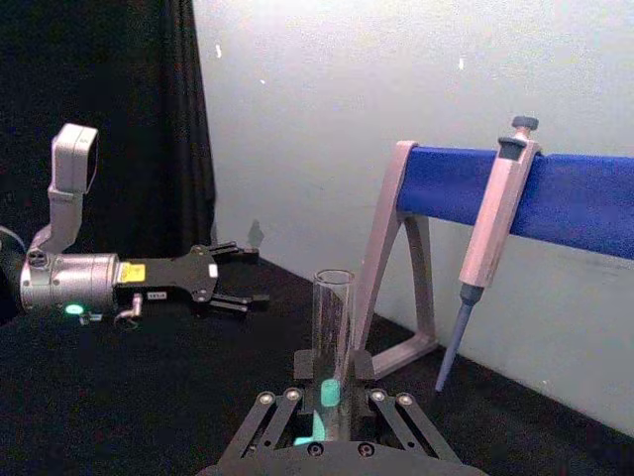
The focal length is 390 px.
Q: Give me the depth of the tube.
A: 14.0cm
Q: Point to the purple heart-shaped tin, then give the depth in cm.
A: not found
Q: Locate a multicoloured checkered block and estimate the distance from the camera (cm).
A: not in frame
